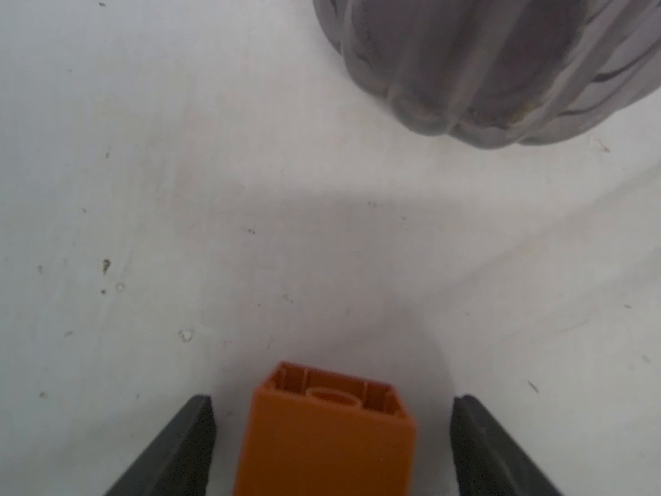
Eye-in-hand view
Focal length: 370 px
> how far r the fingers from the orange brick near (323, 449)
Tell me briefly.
Distance from the claw tips to the orange brick near (323, 449) is estimated at 24 mm.
